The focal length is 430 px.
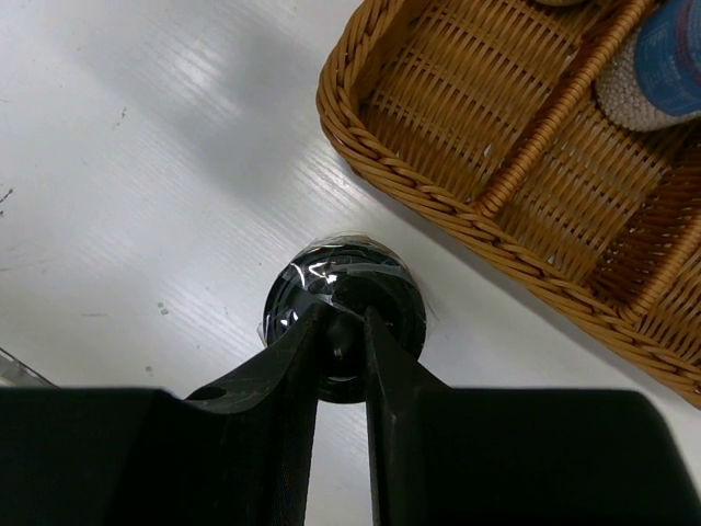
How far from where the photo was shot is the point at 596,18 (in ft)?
0.791

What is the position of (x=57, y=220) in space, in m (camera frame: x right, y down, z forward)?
(-0.188, -0.024, 0.264)

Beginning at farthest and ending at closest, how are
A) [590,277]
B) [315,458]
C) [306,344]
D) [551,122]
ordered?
[315,458]
[590,277]
[551,122]
[306,344]

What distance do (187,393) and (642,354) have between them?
10.21 inches

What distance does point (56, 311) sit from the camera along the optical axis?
270mm

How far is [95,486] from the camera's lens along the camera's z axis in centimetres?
3.0

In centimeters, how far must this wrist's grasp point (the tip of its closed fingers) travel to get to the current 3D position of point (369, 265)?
2.1

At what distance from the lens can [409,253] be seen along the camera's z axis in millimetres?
265

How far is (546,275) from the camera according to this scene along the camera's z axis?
0.209 m

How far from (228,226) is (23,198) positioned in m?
0.129

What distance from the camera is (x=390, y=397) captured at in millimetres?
74

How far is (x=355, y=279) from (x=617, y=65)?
0.188m

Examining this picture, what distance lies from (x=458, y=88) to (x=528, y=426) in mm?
248

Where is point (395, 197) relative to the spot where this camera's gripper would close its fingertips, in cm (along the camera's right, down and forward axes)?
(2.3, -4.8, 5.4)

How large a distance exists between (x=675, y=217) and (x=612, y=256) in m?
0.038

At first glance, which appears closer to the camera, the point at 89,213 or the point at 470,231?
the point at 470,231

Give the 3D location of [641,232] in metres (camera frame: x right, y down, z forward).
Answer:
(0.156, -0.015, 0.236)

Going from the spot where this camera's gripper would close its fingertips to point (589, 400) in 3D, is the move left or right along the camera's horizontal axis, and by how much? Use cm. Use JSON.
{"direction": "right", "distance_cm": 2.4}

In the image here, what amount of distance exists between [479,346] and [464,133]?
0.131 meters

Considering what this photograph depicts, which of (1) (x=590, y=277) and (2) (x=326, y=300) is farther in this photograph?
(1) (x=590, y=277)

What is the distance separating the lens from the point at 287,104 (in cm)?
25.7

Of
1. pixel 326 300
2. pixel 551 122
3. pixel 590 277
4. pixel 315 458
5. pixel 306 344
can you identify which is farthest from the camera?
pixel 315 458

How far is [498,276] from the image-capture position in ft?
0.871

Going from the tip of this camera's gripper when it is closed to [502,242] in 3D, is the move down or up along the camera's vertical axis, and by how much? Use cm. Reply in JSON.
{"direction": "up", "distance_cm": 2.7}

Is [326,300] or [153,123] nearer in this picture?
[326,300]

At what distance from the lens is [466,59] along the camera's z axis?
0.247 m

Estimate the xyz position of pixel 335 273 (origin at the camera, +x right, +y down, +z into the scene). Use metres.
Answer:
(-0.009, 0.005, 0.157)
